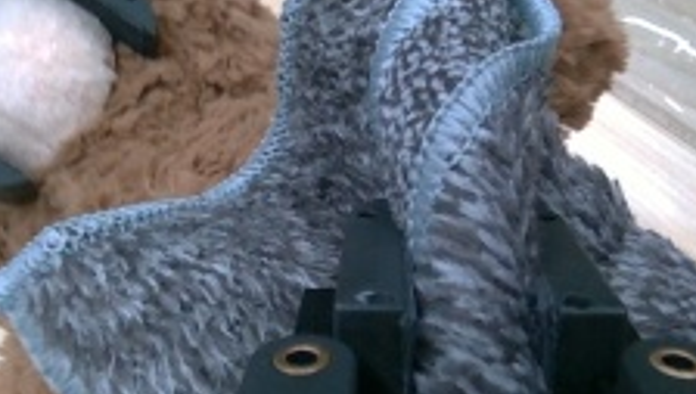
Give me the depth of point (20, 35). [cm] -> 17.3
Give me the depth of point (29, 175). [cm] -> 17.5
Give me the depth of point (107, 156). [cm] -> 17.8
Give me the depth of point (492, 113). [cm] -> 9.1
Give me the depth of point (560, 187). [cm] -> 11.2
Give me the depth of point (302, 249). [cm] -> 12.1
